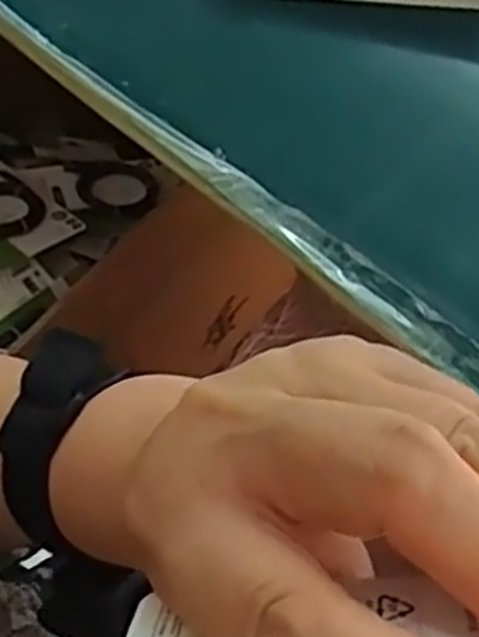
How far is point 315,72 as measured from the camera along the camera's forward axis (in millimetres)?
487

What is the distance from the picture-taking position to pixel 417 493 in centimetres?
13.5

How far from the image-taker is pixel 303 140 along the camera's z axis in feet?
1.546

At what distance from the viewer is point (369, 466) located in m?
0.138

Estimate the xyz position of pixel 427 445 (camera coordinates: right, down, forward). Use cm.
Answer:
(3.1, 2.1, 14.0)

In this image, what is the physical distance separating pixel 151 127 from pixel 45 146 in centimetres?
55.8

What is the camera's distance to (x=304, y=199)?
44.8 centimetres

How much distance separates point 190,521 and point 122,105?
0.351 m

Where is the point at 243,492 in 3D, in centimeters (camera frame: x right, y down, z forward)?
(0.1, 3.2, 15.7)

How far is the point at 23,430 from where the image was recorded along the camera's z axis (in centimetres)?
27.1

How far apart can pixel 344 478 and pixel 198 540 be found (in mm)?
30

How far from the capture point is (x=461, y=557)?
0.452 ft

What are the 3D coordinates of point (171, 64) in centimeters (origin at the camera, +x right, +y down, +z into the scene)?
(-3.6, -14.1, 49.5)

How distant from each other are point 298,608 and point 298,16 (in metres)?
0.426

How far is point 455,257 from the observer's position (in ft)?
1.404

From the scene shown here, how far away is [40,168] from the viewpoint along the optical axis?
0.932m
